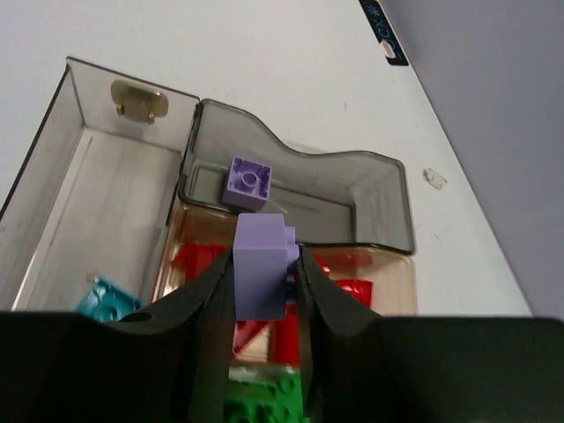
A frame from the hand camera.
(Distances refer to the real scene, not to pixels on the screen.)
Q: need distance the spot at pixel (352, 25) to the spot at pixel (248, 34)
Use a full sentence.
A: Measured point to point, the spot at pixel (352, 25) and the spot at pixel (248, 34) are 5.9 inches apart.
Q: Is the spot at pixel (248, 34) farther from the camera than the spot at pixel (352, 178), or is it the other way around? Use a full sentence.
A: Out of the spot at pixel (248, 34) and the spot at pixel (352, 178), the one further from the camera is the spot at pixel (248, 34).
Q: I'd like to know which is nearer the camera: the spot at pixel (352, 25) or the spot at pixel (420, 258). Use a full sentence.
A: When the spot at pixel (352, 25) and the spot at pixel (420, 258) are compared by distance to the camera, the closer is the spot at pixel (420, 258).
